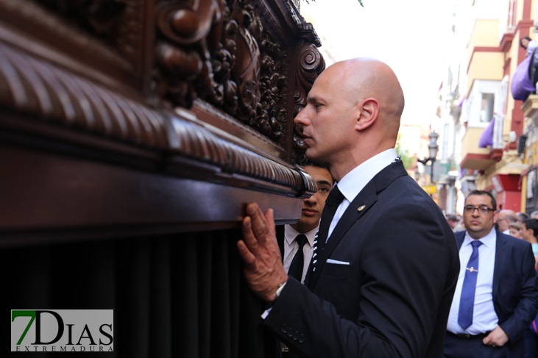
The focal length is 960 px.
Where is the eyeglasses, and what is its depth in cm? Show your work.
Pixel: (477, 208)
Opposite edges: (463, 208), (494, 209)
Size in the image = √((494 - 463)² + (209 - 208)²) = 31 px
Real size ≈ 15.0 cm
Distance = focal length · real size / size in the image = 960 · 15.0 / 31 = 464.5 cm
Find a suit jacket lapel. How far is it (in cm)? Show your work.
Pixel: (357, 213)
Opposite edges: (308, 285), (397, 162)
Size in the image = √((397 - 308)² + (285 - 162)²) = 152 px
Real size ≈ 34.0 cm
Distance = focal length · real size / size in the image = 960 · 34.0 / 152 = 214.7 cm
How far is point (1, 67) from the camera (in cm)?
130.9
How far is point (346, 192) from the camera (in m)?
2.213
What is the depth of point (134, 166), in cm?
142.3
